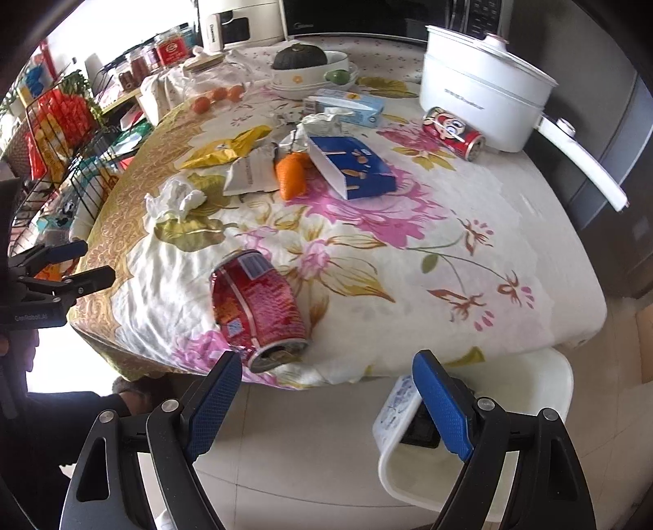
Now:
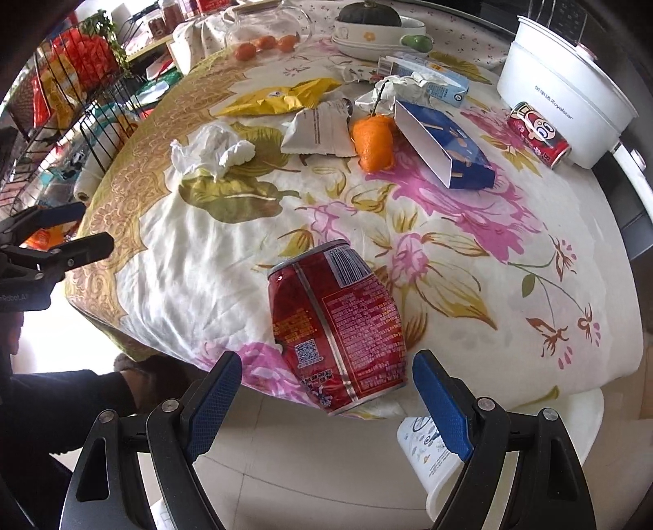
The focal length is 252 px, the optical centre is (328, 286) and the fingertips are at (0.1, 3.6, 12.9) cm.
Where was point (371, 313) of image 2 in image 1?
[274, 295]
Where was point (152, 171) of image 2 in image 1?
[133, 218]
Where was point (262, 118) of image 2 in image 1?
[212, 168]
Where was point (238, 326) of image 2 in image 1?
[197, 321]
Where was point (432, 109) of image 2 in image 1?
[342, 136]
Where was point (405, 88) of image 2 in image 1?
[314, 125]
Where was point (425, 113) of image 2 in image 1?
[332, 142]
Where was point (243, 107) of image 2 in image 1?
[197, 161]
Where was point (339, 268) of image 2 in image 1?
[248, 266]
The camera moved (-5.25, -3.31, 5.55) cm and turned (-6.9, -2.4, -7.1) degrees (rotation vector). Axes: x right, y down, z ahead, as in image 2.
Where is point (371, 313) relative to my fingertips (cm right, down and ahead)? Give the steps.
In image 1: (274, 295)
Lens distortion: small
With the camera's turn undone = (274, 295) rotated by (6.9, 2.4, 7.1) degrees = (286, 259)
Shift in x = 286 - 371 = -85 px
Pixels from centre = 286 - 328 = -42 px
Depth = (focal length * move right - pixels from centre * move ahead) / shift = (252 * (-5.25) - (-42) * 5.55) / (-85) = (-1323 - (-233.1)) / (-85) = -1089.9 / (-85) = 12.8 cm
Right of the camera = (x - centre x) * depth / focal length = (371 - 328) * 12.8 / 252 = 2.2 cm
Down from the camera = (y - centre y) * depth / focal length = (313 - 286) * 12.8 / 252 = 1.4 cm
From the fingertips = (right, down, depth) - fingertips = (2.2, 1.4, 12.8) - (0.1, 3.6, 12.9) = (2.1, -2.2, -0.1) cm
Would the fingertips close on that exact spot? no
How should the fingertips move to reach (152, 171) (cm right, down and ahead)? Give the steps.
In image 1: (133, 218)
Lens distortion: too large to triangulate
Depth: about 20.8 cm
Right of the camera: about -19.6 cm
Down from the camera: about -12.8 cm
From the fingertips = (right, down, depth) - fingertips = (-19.6, -12.8, 20.8) - (0.1, 3.6, 12.9) = (-19.7, -16.4, 7.9) cm
Would the fingertips close on that exact spot? no
